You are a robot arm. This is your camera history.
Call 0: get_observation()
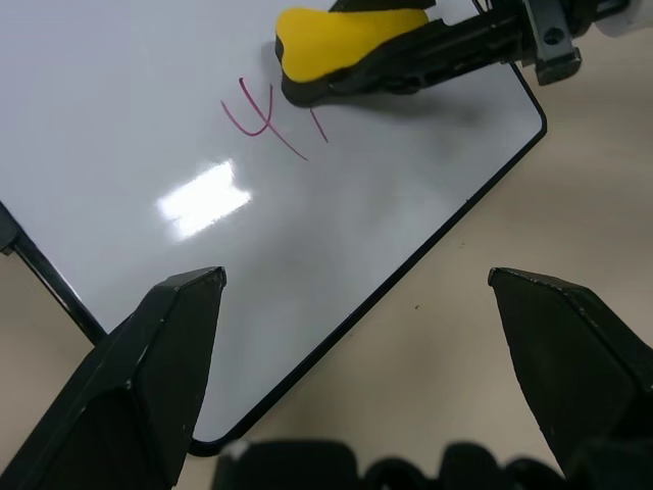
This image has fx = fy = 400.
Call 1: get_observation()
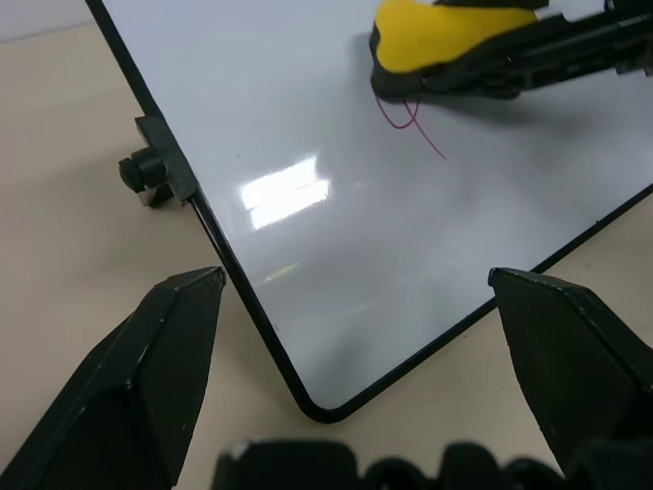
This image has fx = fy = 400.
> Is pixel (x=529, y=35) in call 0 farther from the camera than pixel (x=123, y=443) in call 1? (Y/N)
Y
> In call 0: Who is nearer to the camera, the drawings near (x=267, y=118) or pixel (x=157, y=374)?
Pixel (x=157, y=374)
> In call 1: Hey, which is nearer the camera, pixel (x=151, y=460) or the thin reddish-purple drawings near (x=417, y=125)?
Pixel (x=151, y=460)
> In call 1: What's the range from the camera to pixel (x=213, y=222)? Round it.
Approximately 14 centimetres
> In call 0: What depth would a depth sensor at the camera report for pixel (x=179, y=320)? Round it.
Approximately 7 centimetres
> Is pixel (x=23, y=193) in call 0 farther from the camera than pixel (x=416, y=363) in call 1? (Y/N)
N
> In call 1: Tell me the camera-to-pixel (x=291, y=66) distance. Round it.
Approximately 16 centimetres
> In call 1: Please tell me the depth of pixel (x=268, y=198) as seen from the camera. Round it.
Approximately 15 centimetres
